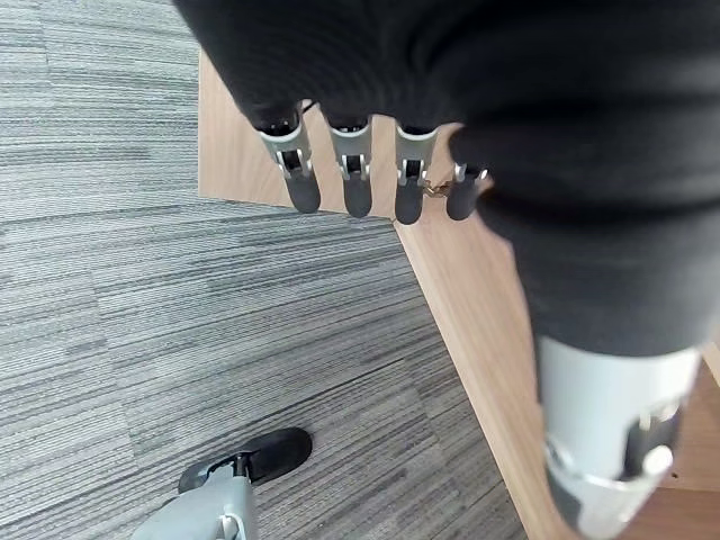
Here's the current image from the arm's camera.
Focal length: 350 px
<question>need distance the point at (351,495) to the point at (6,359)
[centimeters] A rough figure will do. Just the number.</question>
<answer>48</answer>
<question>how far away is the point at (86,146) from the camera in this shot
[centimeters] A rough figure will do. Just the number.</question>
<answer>53</answer>
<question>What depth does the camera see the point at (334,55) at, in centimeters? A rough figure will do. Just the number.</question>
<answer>6</answer>
